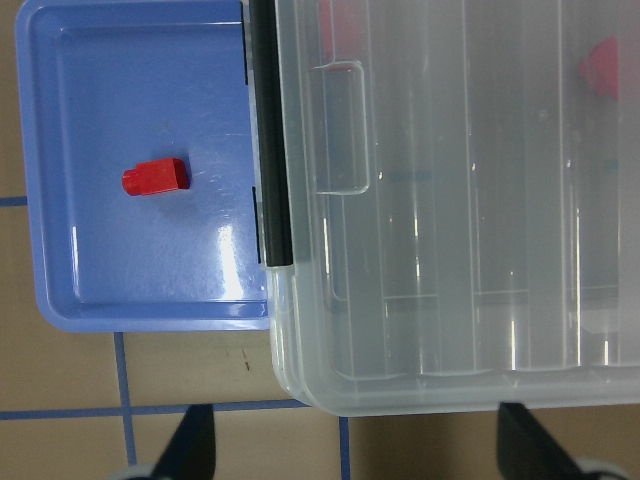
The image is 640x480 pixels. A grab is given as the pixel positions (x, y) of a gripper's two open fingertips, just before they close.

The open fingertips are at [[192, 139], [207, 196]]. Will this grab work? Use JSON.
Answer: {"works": false, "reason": "misses"}

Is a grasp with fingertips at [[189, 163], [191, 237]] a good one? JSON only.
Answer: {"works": false, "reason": "slips"}

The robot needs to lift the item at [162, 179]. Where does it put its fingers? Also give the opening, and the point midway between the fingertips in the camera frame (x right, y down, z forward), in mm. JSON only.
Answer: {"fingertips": [[153, 151], [161, 203]], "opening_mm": 53, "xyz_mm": [-171, -63, 473]}

